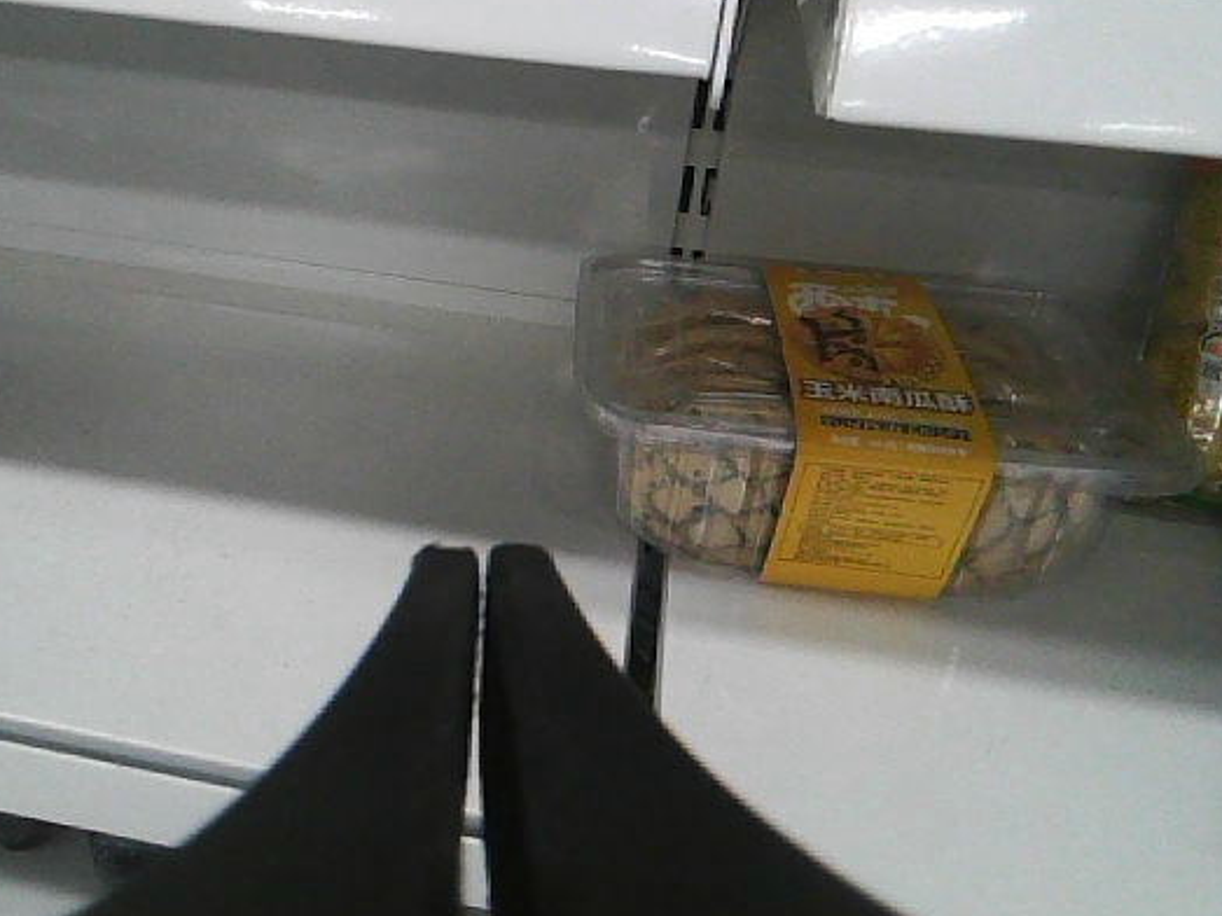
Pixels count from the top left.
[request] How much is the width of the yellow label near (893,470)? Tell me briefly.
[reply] The yellow label near (893,470): about 7.2 cm.
